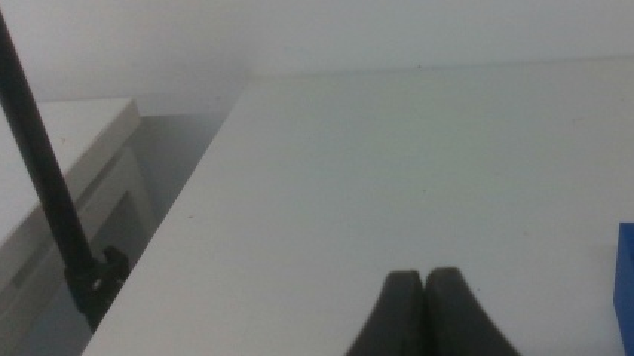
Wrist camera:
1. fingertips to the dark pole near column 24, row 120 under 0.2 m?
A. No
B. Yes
A. No
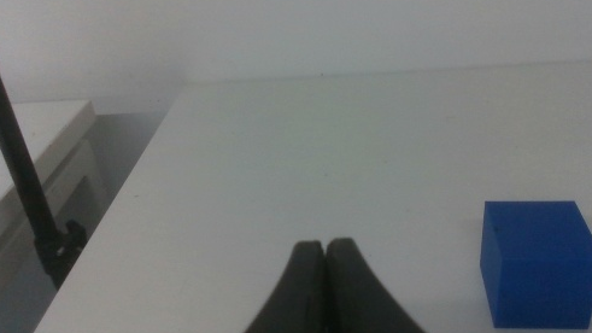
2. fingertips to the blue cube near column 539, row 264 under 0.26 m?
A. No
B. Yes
B. Yes
